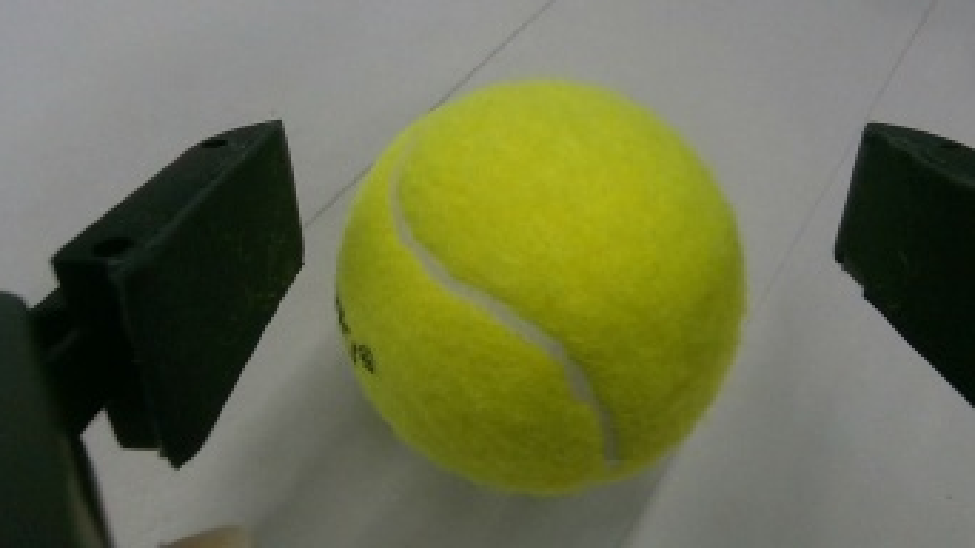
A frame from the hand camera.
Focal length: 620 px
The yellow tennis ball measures 5.8 centimetres across.
